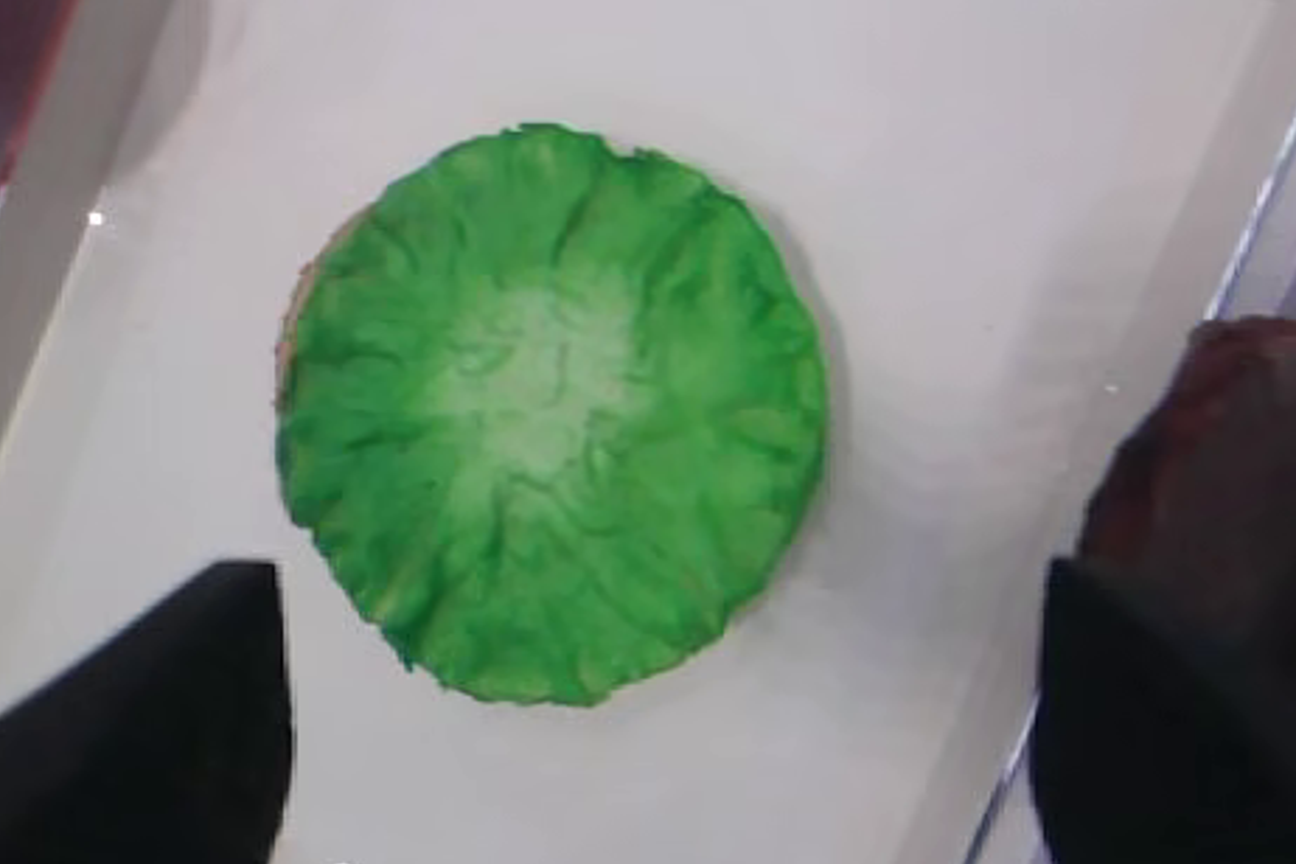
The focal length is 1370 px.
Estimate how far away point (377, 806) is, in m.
0.320
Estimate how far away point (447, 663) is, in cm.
29.2
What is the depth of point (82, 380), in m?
0.328
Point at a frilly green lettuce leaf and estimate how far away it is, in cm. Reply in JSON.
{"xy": [556, 410], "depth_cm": 29.3}
